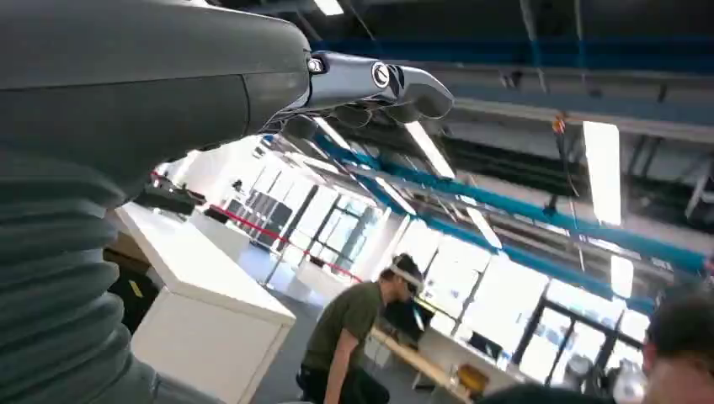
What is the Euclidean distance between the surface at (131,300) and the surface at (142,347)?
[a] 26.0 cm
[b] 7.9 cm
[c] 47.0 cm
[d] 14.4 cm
[a]
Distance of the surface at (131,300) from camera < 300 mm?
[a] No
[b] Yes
[a]
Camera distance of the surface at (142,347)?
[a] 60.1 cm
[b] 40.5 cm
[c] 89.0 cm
[b]
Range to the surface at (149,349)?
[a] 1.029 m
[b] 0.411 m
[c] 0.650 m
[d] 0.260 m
[b]
